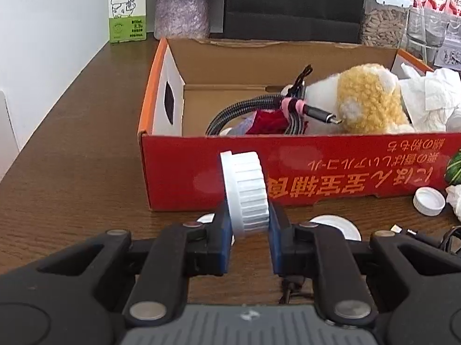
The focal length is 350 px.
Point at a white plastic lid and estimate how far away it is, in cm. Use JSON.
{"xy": [429, 201], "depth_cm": 27.7}
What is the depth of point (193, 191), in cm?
25.1
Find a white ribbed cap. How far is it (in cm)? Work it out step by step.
Location: (247, 205)
Edge pixels: (240, 153), (252, 233)
Size in pixels = sqrt((252 - 240)^2 + (233 - 153)^2) = 81 px
Real size: about 3.3 cm
Depth = focal length * real size / size in pixels = 350 * 3.3 / 81 = 14.3 cm
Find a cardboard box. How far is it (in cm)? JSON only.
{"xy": [195, 79], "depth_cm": 44.9}
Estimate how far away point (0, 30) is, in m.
0.67
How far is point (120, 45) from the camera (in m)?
0.61
